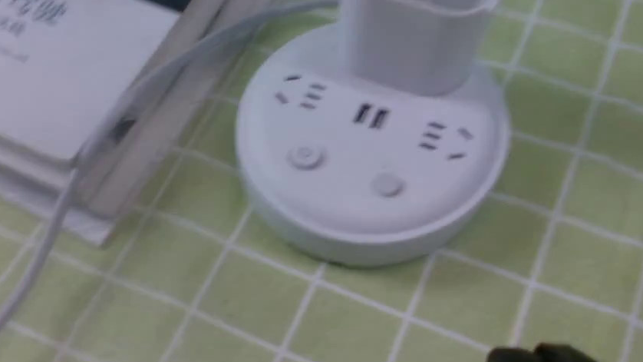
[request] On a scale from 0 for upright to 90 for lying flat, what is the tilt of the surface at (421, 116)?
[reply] 89°.
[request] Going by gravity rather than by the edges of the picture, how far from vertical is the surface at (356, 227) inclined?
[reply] 69°.
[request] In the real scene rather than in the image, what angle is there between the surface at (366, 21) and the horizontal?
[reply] 88°.
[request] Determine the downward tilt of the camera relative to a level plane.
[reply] 60°.
